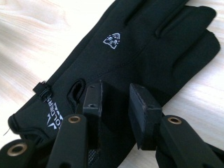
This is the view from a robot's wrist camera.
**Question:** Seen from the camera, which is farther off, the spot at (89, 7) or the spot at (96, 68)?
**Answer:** the spot at (89, 7)

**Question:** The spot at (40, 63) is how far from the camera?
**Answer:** around 17.6 centimetres

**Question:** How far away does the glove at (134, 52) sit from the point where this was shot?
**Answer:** around 10.8 centimetres

